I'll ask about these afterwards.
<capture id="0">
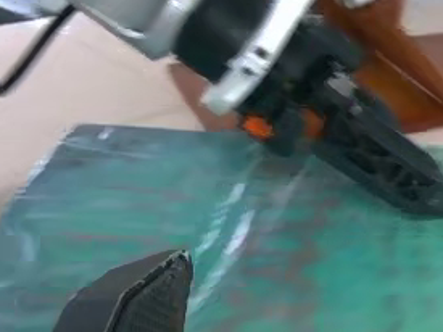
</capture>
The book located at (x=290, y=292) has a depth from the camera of 23.4 cm.
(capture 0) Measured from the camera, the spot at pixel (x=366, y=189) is 28.2 cm away.
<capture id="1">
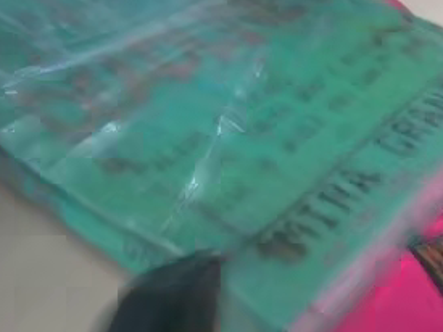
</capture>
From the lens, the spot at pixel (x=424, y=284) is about 20.4 cm away.
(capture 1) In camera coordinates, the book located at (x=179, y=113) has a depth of 23.3 cm.
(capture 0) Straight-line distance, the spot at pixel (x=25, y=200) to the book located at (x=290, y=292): 13.0 cm.
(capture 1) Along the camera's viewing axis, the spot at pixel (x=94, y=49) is 26.4 cm out.
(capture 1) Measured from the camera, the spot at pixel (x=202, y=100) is 23.7 cm away.
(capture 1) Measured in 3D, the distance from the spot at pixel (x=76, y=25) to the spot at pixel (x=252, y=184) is 11.8 cm.
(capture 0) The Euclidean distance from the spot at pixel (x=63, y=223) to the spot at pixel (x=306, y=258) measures 10.4 cm.
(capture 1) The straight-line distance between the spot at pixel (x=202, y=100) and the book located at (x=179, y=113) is 1.0 cm.
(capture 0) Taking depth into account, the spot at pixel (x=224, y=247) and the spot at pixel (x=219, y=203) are 3.0 cm apart.
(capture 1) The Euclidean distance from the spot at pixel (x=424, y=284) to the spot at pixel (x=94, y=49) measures 15.6 cm.
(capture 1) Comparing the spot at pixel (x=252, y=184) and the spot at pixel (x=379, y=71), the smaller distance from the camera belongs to the spot at pixel (x=252, y=184).
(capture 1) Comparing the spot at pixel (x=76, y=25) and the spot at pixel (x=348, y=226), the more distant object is the spot at pixel (x=76, y=25).
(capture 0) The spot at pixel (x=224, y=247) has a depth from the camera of 25.9 cm.
